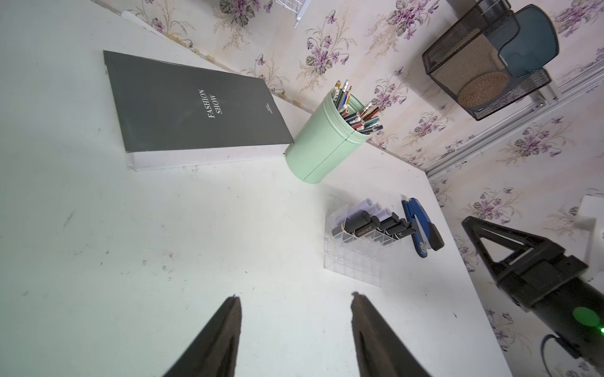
As shown by the wrist cam, the gripper reaches the dark grey book @ (196, 115) in aim by moving up.
Looking through the camera, the organizer @ (355, 257) is about 17 inches away.
Measured left/right from the fingertips, the organizer @ (355, 257) sits 4 inches right.
For alignment with the dark grey book @ (196, 115), the direction of travel is left.
